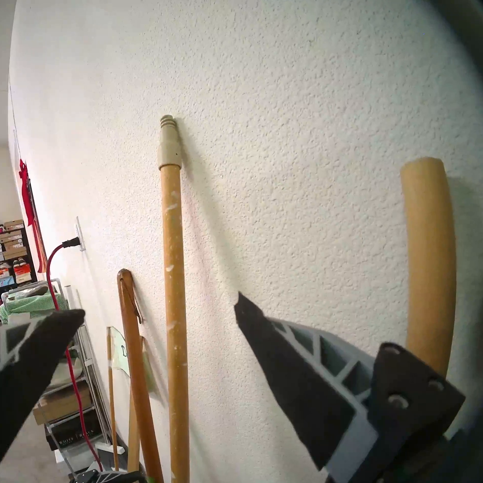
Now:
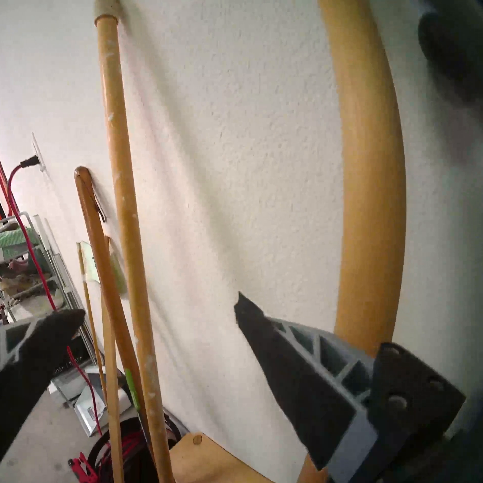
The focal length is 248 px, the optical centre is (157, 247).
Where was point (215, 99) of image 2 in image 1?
[274, 272]
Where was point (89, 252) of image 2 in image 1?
[119, 342]
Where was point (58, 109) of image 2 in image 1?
[107, 211]
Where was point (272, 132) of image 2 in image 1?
[328, 320]
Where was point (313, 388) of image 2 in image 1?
on the gripper
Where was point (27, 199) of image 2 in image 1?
[60, 265]
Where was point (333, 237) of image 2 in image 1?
hidden
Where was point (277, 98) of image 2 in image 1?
[338, 295]
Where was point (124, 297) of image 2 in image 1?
[150, 394]
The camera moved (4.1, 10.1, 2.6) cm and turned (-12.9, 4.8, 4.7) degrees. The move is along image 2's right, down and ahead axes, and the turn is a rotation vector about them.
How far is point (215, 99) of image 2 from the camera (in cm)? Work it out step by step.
Match in image 1: (274, 272)
Lens distortion: too large to triangulate
Depth by eye ~ 22.4 cm
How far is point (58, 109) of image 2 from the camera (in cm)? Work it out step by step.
Match in image 1: (107, 211)
Lens distortion: too large to triangulate
Depth by eye ~ 51.2 cm
